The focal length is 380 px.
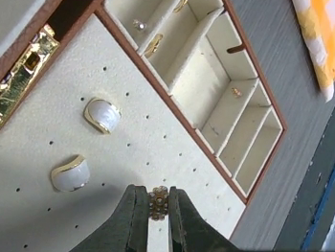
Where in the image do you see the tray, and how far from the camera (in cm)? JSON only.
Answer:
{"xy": [22, 205], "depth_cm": 12.1}

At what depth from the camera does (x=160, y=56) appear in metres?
0.176

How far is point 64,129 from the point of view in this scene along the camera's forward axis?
129 mm

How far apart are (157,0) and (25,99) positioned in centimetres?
8.3

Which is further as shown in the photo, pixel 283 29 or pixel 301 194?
pixel 301 194

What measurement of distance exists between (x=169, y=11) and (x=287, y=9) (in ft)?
0.485

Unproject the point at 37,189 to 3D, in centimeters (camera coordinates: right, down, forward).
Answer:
(-4.4, 2.1, 12.5)

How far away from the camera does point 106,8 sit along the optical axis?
13.6 centimetres

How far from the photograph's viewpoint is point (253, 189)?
231 millimetres

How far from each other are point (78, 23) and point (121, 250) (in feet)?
0.260

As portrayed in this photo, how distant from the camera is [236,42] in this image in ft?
0.649

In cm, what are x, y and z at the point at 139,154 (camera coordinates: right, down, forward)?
(-1.2, 1.2, 15.6)

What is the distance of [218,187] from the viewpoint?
0.663ft

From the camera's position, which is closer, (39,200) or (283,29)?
(39,200)

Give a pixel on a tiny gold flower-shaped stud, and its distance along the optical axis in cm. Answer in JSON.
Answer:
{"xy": [160, 202], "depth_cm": 14.8}

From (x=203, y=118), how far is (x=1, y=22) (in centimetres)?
14.9

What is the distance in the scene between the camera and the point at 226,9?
0.184 meters

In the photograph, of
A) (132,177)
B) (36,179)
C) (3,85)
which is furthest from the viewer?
(132,177)

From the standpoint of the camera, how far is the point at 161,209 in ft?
0.487
